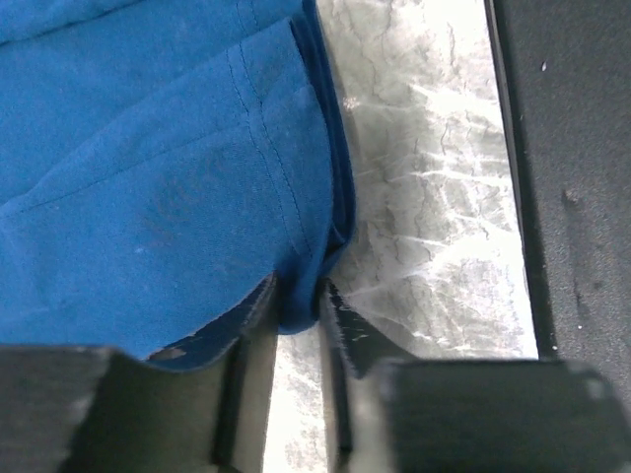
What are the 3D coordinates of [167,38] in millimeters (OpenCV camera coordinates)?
(-60, -82, 157)

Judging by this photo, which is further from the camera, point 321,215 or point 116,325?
point 116,325

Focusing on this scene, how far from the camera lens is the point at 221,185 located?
6.03 inches

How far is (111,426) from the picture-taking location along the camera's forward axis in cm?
4.4

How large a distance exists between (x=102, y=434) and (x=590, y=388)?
0.049 m

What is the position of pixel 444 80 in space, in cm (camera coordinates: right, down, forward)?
(4.4, -5.4, 13.0)

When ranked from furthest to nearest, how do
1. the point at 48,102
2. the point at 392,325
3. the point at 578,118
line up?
the point at 48,102 → the point at 392,325 → the point at 578,118

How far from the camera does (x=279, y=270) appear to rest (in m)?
0.151

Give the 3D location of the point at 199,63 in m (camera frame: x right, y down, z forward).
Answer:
(-0.045, -0.069, 0.151)

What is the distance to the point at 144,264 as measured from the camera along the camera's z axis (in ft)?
0.560

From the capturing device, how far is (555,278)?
0.126 meters

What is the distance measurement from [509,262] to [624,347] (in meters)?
0.043

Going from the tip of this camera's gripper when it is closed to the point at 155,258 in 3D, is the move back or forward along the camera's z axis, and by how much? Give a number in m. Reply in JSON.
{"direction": "forward", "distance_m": 0.019}

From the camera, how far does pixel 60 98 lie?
0.175 meters

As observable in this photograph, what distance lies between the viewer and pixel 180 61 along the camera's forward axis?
15.5 cm

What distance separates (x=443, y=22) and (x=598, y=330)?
114 millimetres

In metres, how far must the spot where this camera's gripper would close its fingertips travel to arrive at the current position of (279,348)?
0.033

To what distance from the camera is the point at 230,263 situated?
0.522 ft

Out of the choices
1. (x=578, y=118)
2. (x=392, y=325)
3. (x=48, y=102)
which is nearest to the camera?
(x=578, y=118)

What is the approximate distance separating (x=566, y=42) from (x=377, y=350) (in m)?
0.112

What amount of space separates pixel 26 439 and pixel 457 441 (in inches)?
1.50

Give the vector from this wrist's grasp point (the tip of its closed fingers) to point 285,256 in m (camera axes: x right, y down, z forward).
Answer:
(-0.005, -0.011, 0.001)

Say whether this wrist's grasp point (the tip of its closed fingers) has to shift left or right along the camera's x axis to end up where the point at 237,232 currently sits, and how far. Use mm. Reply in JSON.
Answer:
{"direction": "left", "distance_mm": 25}

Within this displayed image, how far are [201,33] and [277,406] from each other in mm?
158

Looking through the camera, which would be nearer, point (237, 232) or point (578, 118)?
point (578, 118)

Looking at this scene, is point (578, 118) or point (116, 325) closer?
point (578, 118)

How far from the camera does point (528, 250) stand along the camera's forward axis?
0.128 m
